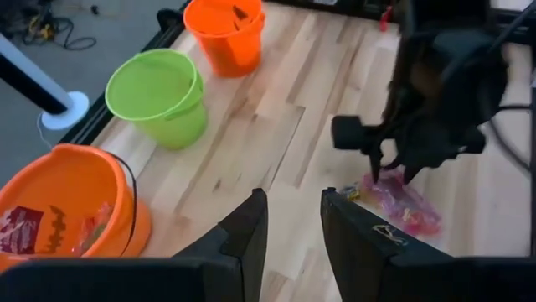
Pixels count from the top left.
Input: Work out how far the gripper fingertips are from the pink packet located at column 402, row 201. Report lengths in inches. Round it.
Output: 14
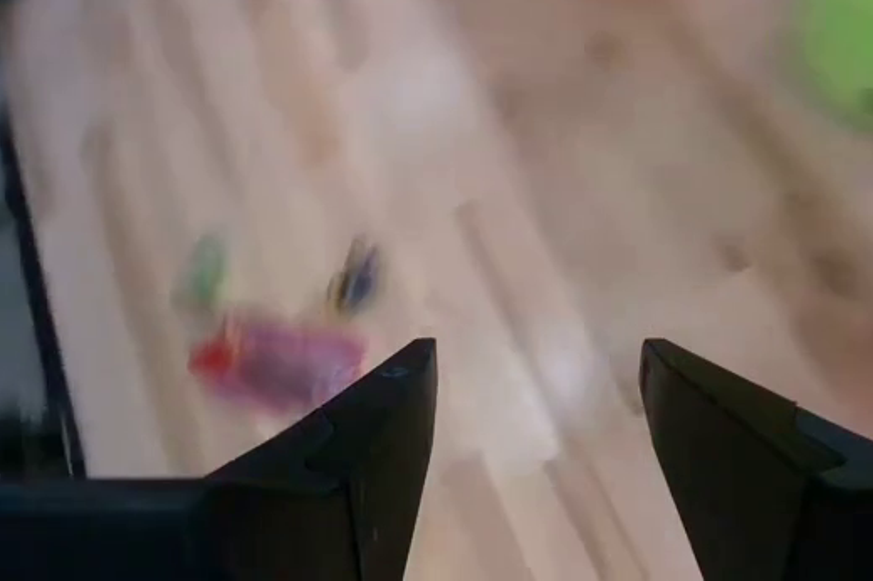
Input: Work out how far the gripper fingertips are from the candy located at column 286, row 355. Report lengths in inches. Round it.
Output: 11
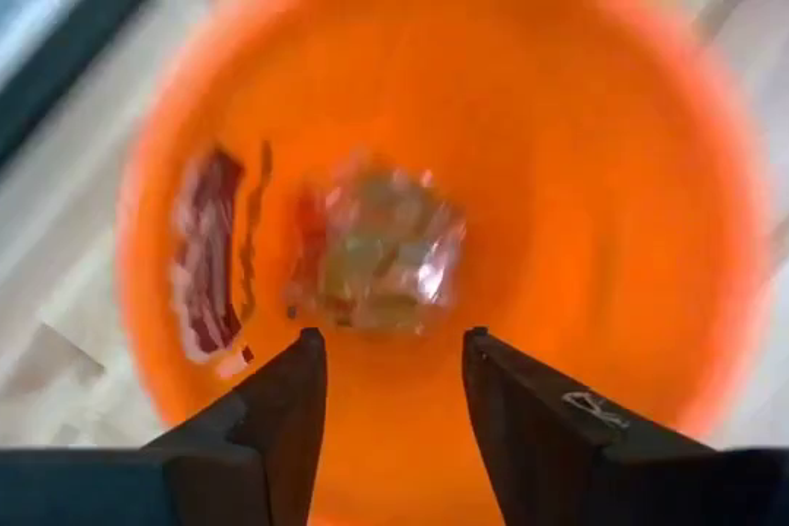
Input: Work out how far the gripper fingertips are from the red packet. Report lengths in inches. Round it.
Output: 3
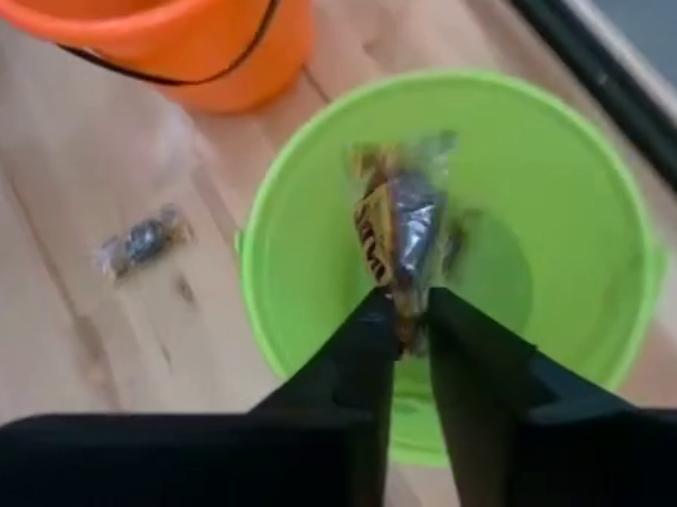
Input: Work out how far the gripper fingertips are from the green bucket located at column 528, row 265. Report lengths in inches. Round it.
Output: 7
